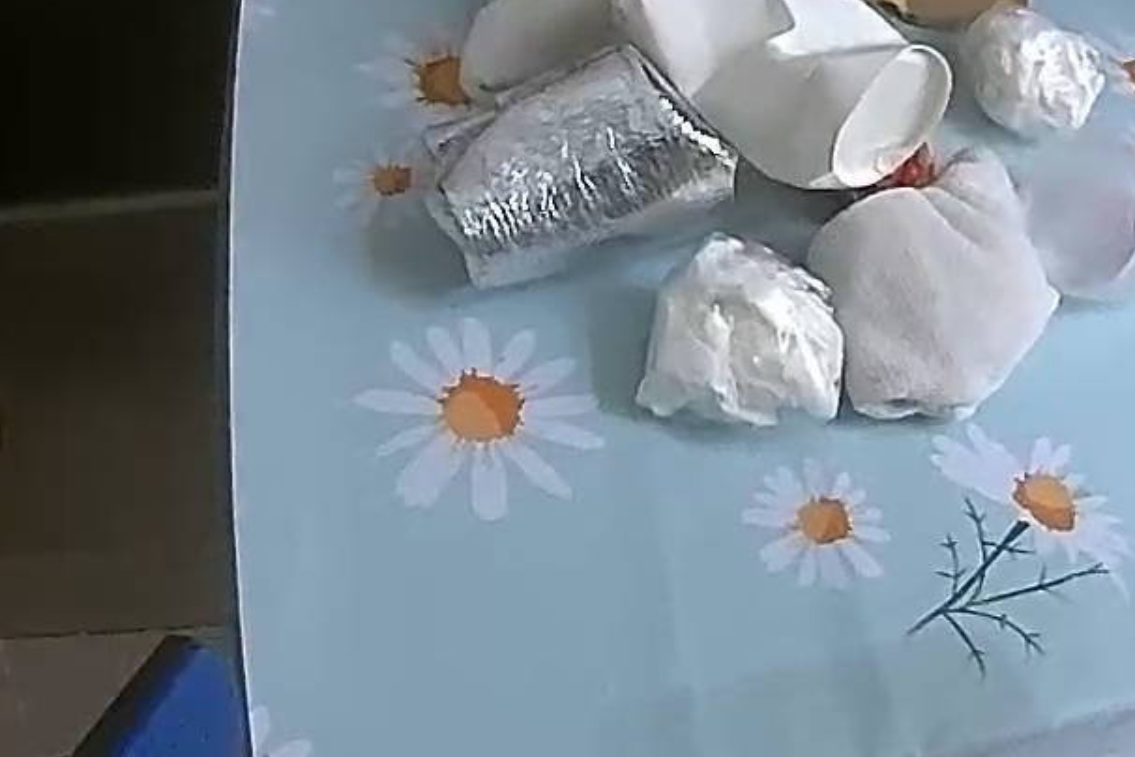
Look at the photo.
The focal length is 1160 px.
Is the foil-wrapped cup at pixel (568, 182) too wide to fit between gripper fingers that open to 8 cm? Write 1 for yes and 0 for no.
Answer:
0
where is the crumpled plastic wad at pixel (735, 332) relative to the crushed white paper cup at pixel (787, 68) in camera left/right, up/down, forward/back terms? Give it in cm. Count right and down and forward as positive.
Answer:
(-1.6, 7.7, -1.0)
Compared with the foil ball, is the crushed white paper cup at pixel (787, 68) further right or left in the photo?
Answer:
left
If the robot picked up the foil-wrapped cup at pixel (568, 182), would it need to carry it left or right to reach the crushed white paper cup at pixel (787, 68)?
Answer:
right
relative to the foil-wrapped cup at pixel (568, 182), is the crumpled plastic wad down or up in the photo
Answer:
down
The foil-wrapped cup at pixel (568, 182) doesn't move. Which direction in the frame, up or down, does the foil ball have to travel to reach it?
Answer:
down
